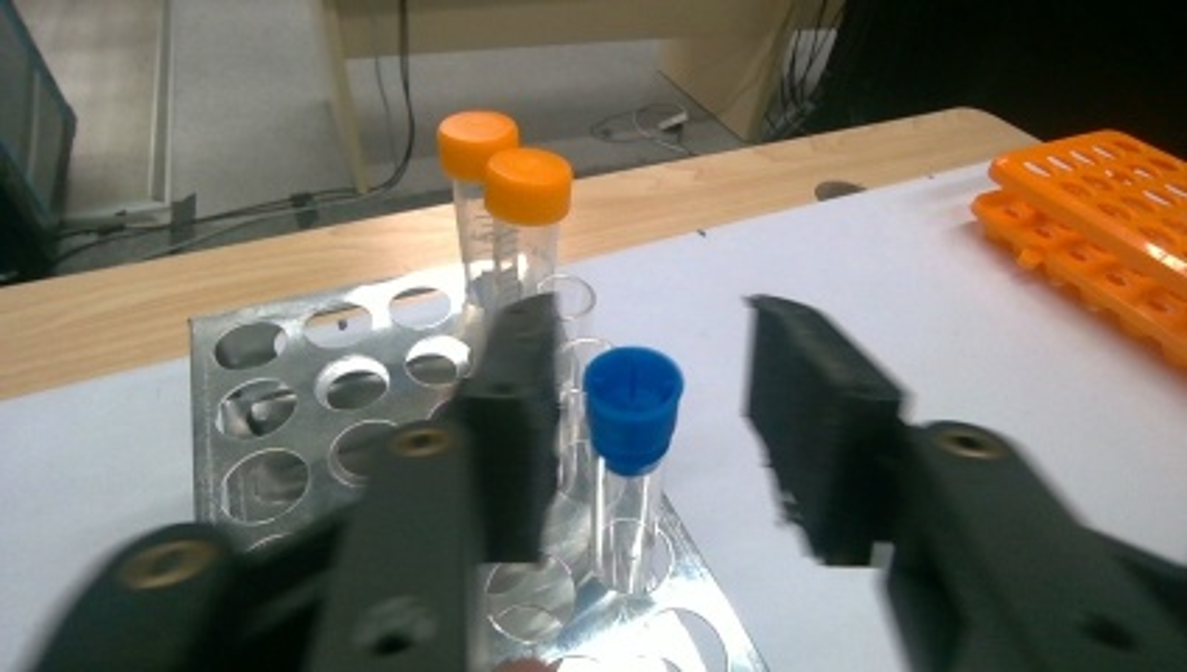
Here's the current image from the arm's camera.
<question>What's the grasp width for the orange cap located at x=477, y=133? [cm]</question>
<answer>2.0 cm.</answer>
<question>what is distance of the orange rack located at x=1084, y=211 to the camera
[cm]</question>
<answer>32.2 cm.</answer>
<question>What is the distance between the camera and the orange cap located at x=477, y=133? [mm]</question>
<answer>154 mm.</answer>
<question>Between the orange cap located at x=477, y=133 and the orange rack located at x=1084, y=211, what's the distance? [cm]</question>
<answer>33.7 cm.</answer>
